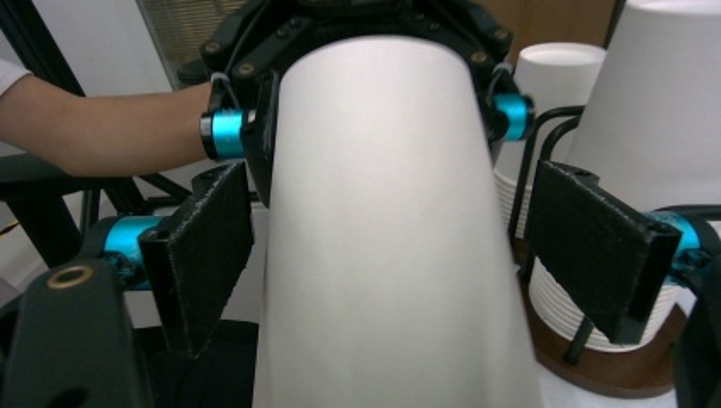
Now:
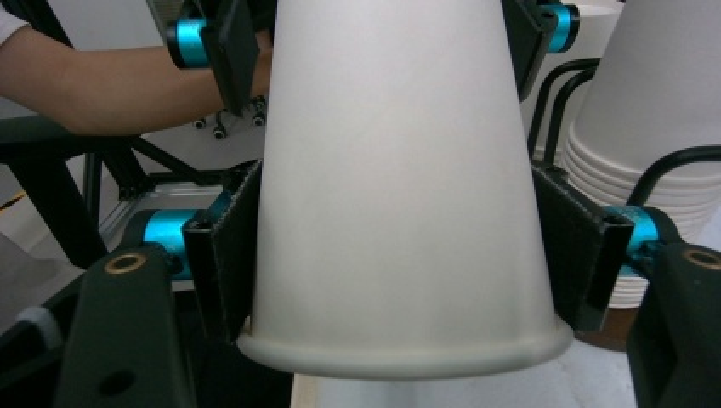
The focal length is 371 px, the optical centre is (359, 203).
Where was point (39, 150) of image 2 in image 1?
[37, 188]
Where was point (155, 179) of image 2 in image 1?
[154, 203]
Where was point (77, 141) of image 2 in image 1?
[74, 181]
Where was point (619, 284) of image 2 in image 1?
hidden
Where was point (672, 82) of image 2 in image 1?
[651, 141]
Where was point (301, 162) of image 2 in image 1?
[287, 256]
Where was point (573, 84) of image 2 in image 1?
[559, 133]
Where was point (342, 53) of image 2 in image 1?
[325, 150]
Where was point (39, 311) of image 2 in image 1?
out of view
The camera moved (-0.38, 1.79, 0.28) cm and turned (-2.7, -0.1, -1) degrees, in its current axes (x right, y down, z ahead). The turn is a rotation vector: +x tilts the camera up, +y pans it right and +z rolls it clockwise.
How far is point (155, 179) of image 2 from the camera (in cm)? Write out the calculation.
Match in image 1: (154, 203)
Lens distortion: small
With the camera's turn undone = (154, 203) rotated by (2.7, 0.1, 1) degrees = (155, 182)
Parallax in y = 182 - 179 = 3 px, too small to triangulate
Depth by eye: about 162.7 cm
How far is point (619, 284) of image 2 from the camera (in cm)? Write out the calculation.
Match in image 1: hidden, so can't triangulate
Depth by eye: about 20.6 cm
